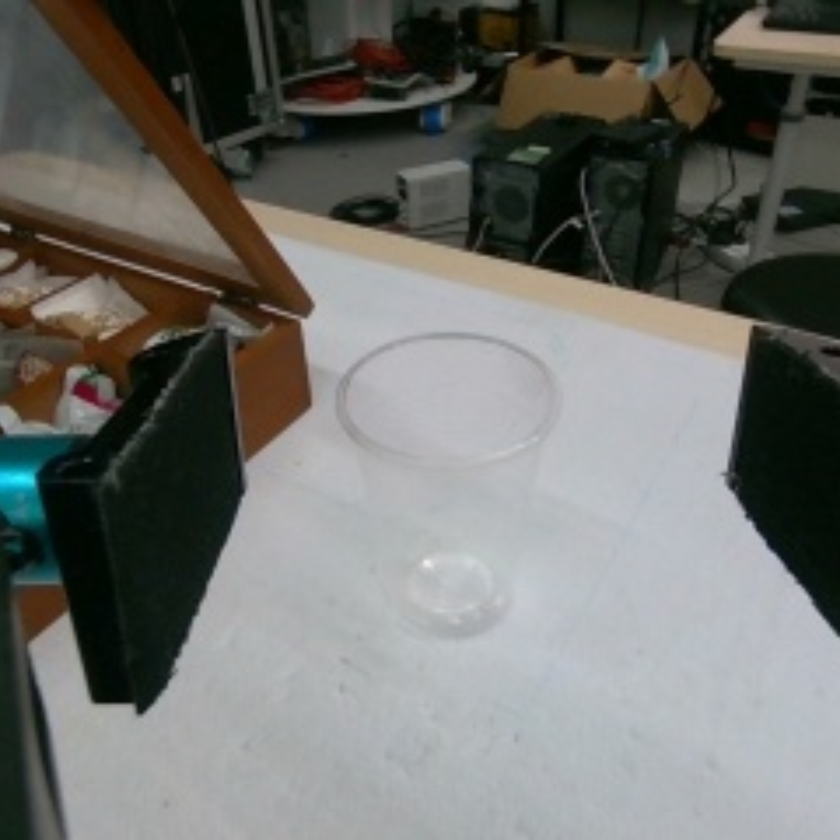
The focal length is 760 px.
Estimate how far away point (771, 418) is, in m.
0.103
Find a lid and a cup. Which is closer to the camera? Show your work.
Lid: pixel (8, 85), depth ~ 30.4 cm
Cup: pixel (449, 393), depth ~ 27.3 cm
Comparison: 27.3 < 30.4
Closer: cup
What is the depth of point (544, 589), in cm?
29.4
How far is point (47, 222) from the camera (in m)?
0.426
